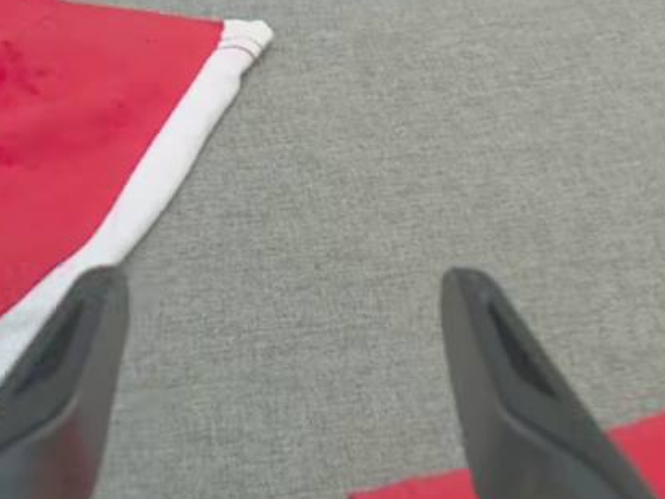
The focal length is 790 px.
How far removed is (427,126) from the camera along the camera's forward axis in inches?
10.23

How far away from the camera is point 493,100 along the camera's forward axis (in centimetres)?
26.9

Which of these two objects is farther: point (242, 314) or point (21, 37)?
point (21, 37)

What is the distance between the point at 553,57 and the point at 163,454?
7.58 inches

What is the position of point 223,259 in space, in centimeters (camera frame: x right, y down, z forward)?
(-3.1, 0.3, 22.5)

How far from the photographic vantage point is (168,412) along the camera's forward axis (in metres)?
0.198

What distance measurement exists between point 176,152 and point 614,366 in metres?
0.139

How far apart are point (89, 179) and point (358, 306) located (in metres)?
0.087

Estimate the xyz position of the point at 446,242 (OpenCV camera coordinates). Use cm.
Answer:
(3.3, -0.2, 23.4)

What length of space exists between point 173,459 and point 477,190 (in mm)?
122

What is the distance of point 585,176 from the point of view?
0.252 m

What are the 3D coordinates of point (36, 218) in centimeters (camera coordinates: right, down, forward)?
(-8.3, -0.9, 21.4)

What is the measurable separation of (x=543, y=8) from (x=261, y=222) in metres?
0.147

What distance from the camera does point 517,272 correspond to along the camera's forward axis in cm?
23.0

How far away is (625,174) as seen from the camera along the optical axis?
0.833ft

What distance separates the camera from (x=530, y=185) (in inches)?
9.77

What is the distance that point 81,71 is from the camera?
9.85 inches

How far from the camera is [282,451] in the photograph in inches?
7.69
